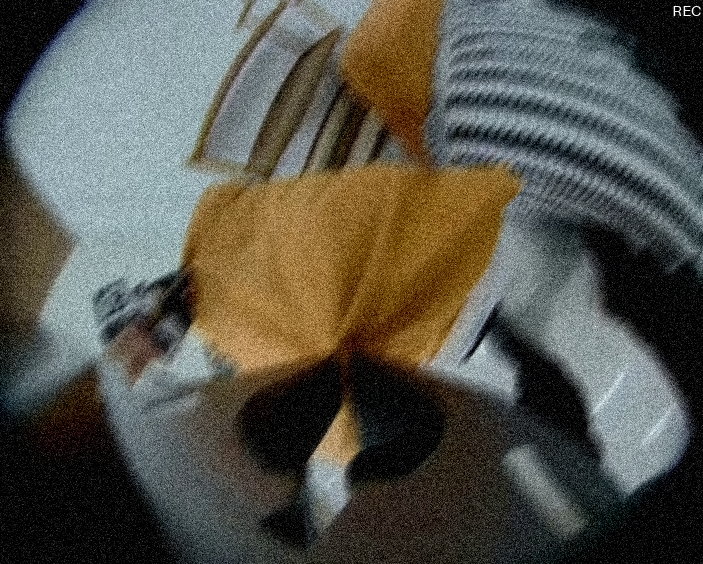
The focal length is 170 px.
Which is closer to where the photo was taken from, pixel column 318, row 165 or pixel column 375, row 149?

Pixel column 375, row 149.

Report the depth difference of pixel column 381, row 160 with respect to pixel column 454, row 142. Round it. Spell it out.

Forty-four centimetres.

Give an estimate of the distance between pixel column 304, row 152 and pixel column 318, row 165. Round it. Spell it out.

Eleven centimetres.

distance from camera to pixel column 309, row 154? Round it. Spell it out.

Seventy-four centimetres.

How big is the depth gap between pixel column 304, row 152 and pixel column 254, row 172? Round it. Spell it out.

Thirty centimetres.

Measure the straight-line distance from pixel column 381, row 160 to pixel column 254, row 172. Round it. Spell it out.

Fifty-seven centimetres.

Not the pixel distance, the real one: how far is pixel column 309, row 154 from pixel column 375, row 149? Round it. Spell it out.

Thirty-five centimetres.

